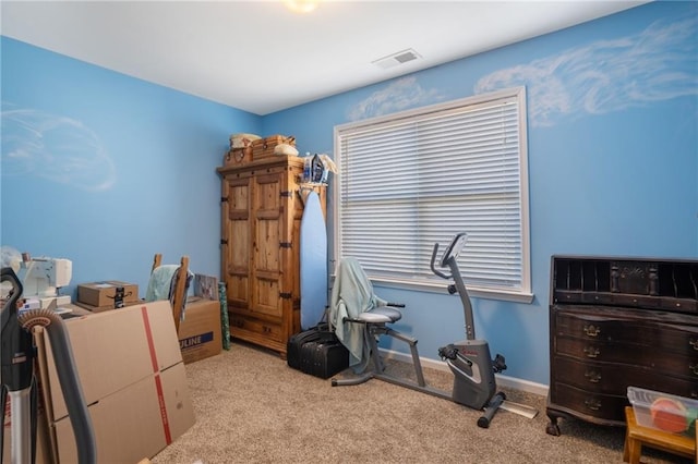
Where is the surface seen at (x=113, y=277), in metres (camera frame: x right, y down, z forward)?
(-2.14, 0.41, 3.17)

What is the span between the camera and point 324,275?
11.8 ft

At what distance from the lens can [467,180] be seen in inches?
115

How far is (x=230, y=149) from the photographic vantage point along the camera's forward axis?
13.0 ft

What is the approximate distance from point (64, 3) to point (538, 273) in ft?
12.2

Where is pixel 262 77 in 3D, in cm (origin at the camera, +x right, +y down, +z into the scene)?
(-83, -147, 331)

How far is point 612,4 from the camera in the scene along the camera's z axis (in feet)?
7.29

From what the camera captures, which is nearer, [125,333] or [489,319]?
[125,333]

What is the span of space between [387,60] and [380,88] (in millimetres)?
440

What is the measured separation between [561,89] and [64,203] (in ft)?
13.0

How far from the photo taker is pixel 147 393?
1.97m

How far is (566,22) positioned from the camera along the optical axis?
94.9 inches

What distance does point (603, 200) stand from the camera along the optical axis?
2.36m

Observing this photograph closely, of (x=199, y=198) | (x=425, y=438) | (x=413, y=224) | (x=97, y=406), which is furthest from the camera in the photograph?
(x=199, y=198)

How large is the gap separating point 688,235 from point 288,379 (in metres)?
2.90

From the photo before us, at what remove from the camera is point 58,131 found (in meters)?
2.84

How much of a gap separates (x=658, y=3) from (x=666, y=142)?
34.3 inches

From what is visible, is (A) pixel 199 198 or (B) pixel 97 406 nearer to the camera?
(B) pixel 97 406

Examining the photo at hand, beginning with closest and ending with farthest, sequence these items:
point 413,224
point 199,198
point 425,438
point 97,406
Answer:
point 97,406, point 425,438, point 413,224, point 199,198

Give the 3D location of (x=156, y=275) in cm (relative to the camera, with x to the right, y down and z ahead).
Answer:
(-144, 32, 260)

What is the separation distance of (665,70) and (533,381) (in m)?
2.25

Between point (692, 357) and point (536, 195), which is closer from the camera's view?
point (692, 357)

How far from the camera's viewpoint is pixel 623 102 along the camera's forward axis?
89.8 inches
